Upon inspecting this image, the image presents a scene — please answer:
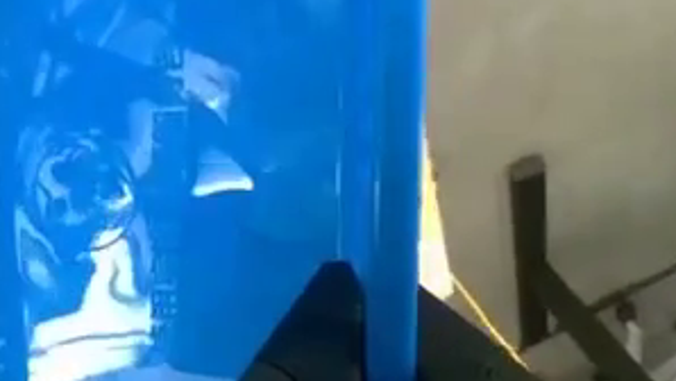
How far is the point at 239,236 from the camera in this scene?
0.19 metres

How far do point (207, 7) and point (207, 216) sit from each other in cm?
5.4

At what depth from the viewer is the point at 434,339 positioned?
8.3 cm

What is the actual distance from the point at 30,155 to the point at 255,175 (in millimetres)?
63

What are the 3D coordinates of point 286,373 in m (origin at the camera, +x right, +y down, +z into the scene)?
(-0.005, 0.018, 0.073)

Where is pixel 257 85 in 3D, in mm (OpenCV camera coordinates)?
(-21, -27, 188)

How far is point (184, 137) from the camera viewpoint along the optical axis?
0.628ft

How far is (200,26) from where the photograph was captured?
0.19 metres

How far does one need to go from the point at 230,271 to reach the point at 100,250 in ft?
0.12

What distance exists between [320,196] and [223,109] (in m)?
0.03

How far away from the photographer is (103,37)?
19.2 centimetres

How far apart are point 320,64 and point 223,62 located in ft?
0.08

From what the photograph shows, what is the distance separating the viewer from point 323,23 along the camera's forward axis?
18.5cm

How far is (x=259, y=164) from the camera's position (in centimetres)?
18.9

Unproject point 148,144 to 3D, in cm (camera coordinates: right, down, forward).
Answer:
(-5.1, -1.2, 19.3)

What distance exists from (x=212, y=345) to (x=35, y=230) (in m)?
0.06

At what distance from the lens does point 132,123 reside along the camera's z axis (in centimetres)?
19.3

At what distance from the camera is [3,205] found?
19.6 centimetres
